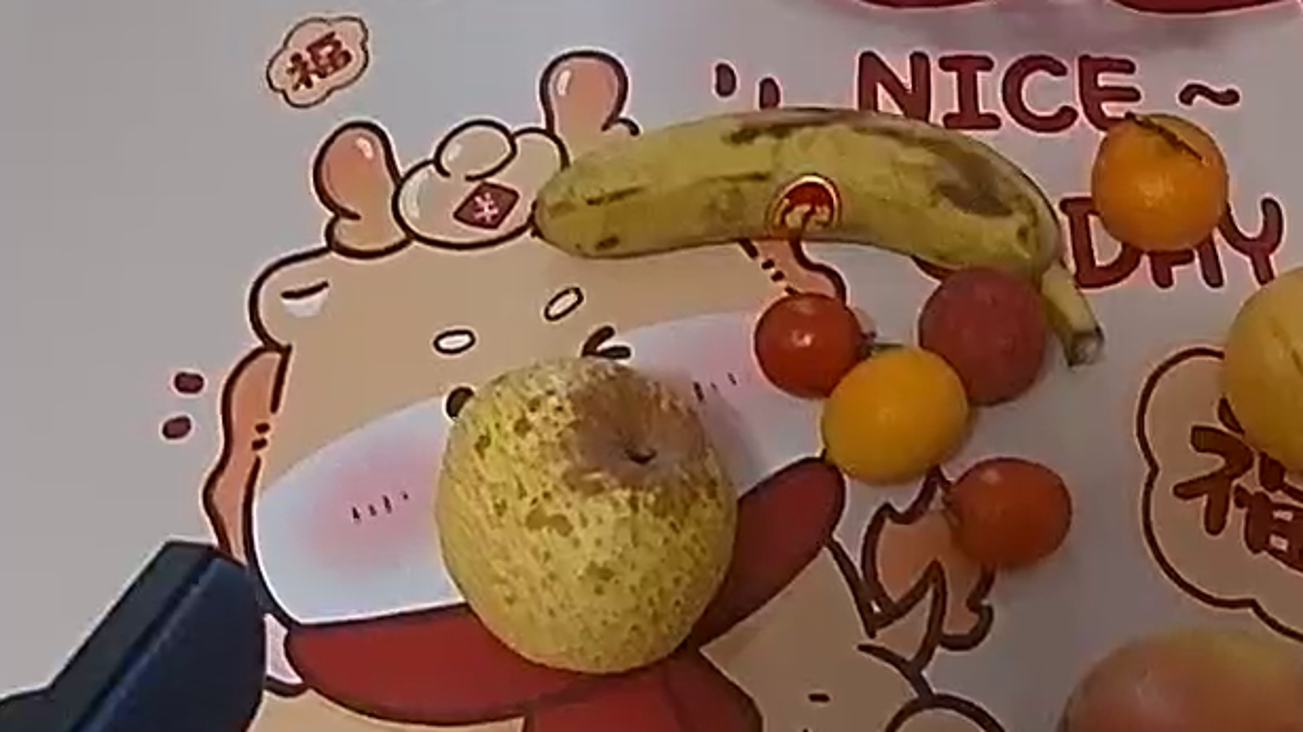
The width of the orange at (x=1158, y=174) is 3.8 cm.
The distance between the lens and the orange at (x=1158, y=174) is 34.1 cm.
